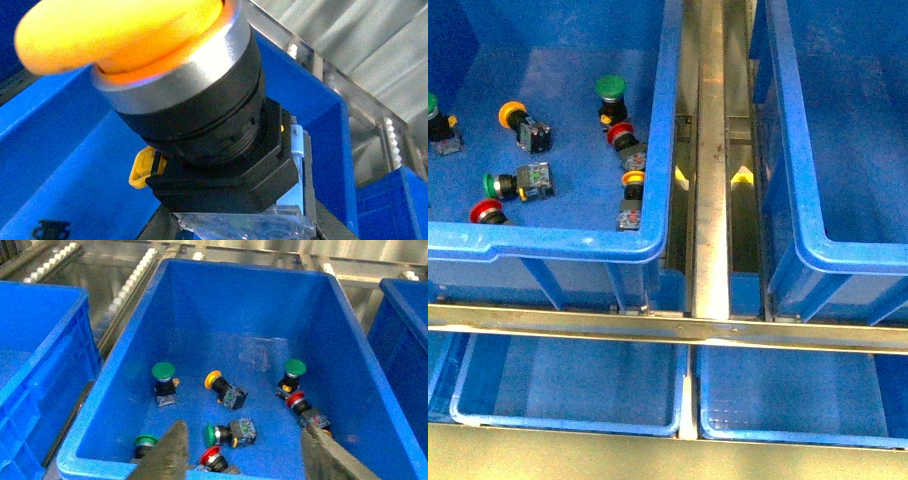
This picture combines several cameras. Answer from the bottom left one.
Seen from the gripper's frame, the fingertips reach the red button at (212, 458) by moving 0.4 in to the left, 10.2 in down and 8.9 in forward.
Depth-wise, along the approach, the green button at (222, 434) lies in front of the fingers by 10.7 in.
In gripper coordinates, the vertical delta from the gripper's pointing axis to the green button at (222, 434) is 10.1 in down.
